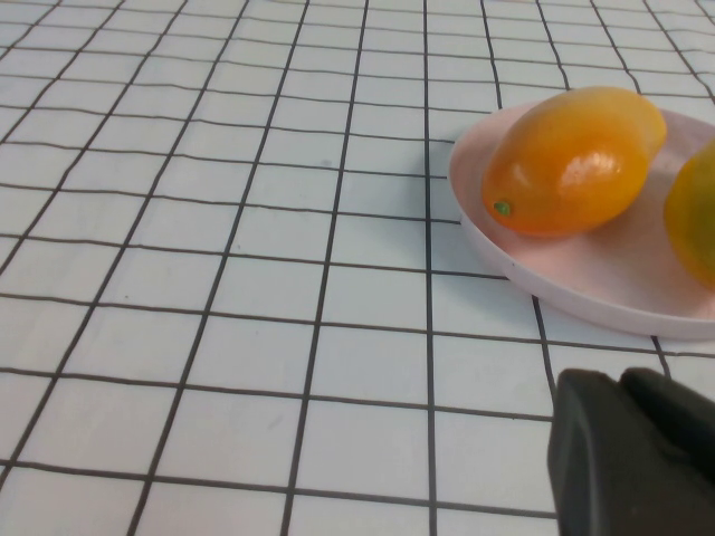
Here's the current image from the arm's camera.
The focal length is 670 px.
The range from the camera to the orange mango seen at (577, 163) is 11.6 inches.
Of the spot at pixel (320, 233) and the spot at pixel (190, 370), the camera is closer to the spot at pixel (190, 370).
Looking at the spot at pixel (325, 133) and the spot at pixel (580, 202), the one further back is the spot at pixel (325, 133).
